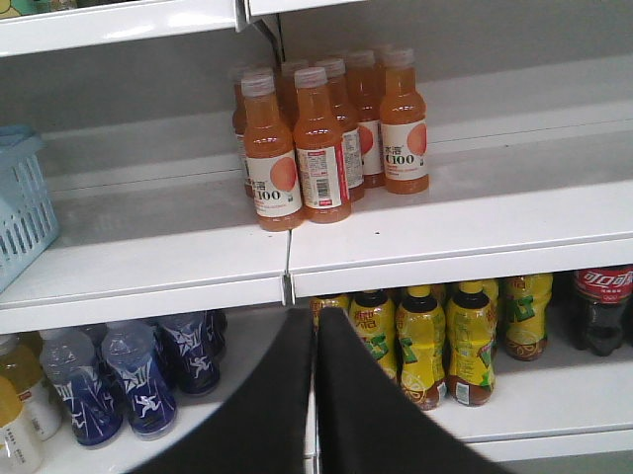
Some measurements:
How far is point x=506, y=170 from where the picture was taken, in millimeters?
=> 742
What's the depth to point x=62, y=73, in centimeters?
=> 79.9
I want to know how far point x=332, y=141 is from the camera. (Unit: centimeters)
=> 61.8
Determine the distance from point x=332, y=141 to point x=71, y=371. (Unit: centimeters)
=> 48.3
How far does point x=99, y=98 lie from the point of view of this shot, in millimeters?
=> 816
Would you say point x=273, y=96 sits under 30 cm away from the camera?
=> No
